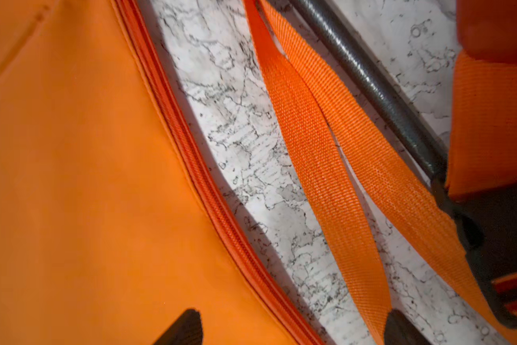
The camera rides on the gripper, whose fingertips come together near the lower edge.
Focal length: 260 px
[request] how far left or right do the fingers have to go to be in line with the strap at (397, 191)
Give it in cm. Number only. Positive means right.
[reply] 5.3
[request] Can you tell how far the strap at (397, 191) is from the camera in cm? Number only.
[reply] 14.1
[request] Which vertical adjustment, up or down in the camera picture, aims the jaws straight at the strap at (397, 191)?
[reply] up
